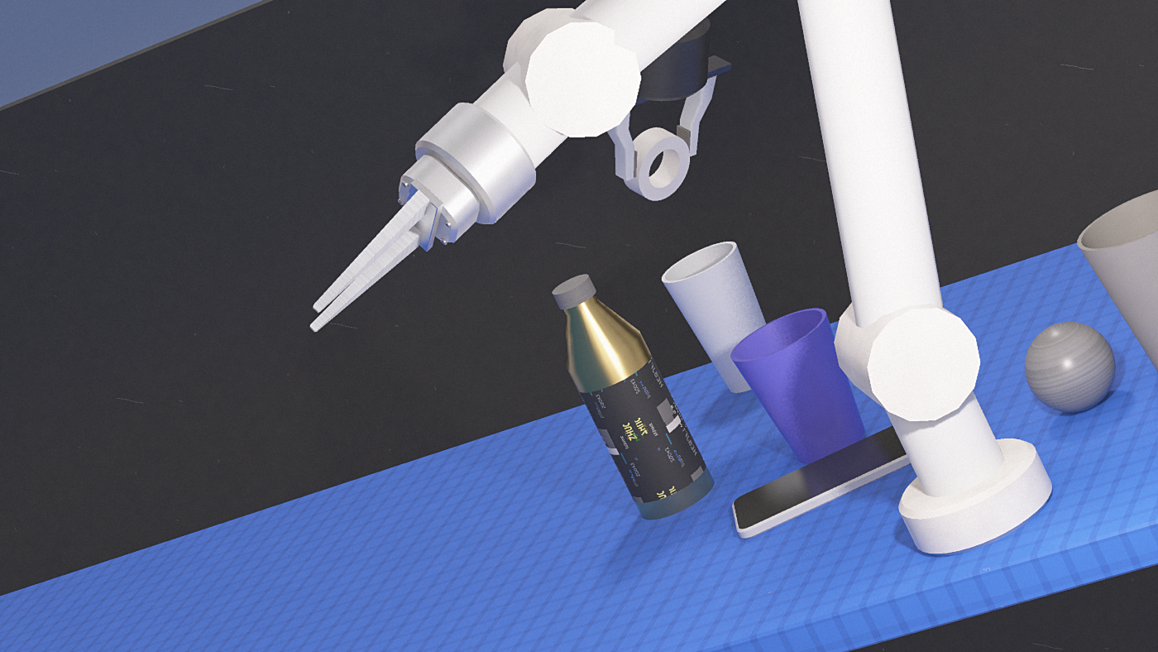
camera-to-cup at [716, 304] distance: 2.93 metres
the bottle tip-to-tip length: 0.19 metres
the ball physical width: 0.06 metres
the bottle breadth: 0.06 metres
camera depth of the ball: 2.54 metres
